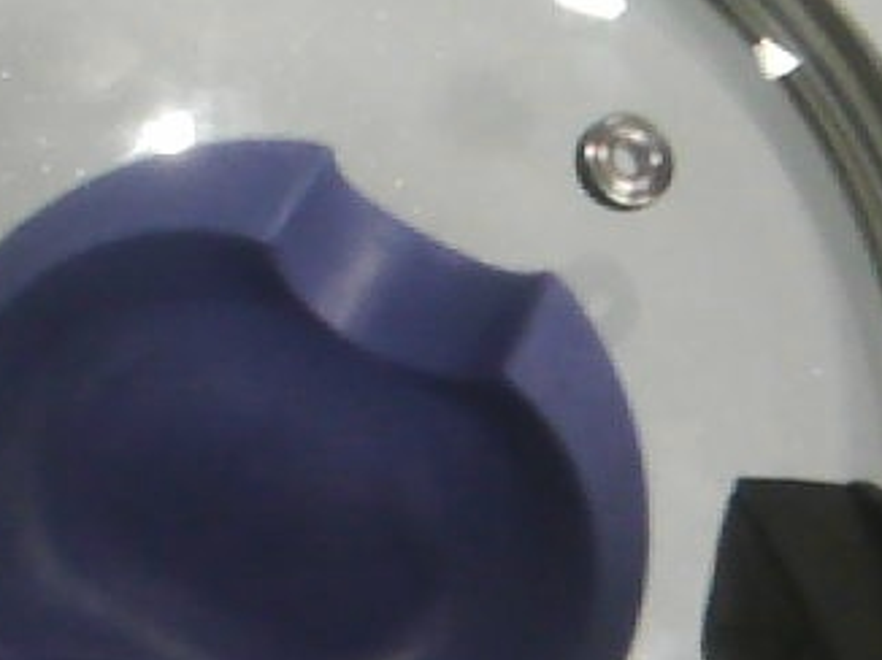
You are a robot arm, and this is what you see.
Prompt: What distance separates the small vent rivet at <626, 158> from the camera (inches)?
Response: Roughly 6.2 inches.

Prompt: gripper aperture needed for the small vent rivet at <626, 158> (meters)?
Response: Somewhere near 0.011 meters.

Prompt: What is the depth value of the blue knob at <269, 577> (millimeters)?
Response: About 105 millimeters from the camera.

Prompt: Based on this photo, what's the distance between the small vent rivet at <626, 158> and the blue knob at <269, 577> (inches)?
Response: Somewhere around 3.0 inches.

